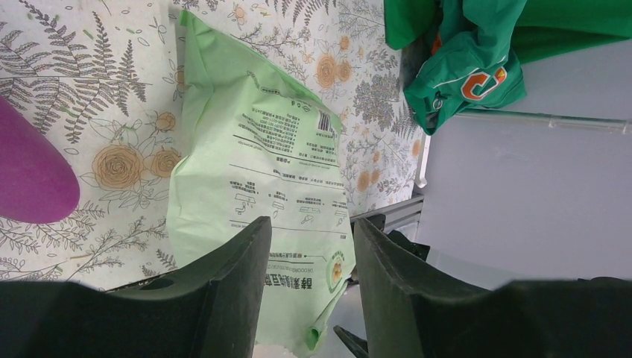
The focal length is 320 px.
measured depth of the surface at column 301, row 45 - 40 centimetres.
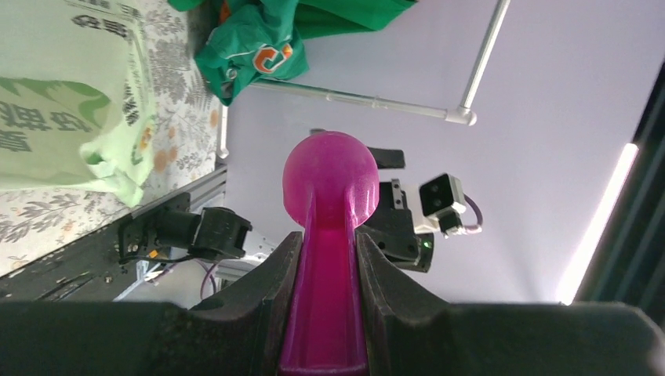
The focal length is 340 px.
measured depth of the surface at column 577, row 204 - 80 centimetres.
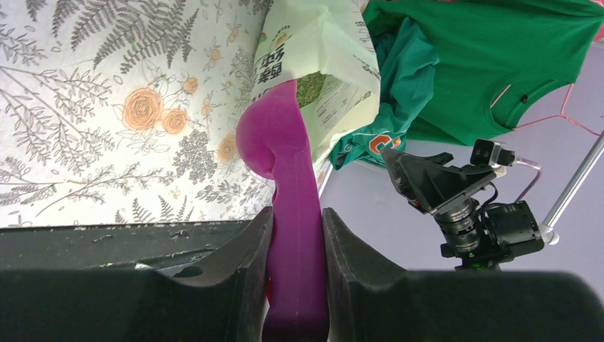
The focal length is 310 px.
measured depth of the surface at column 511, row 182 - 78 centimetres.
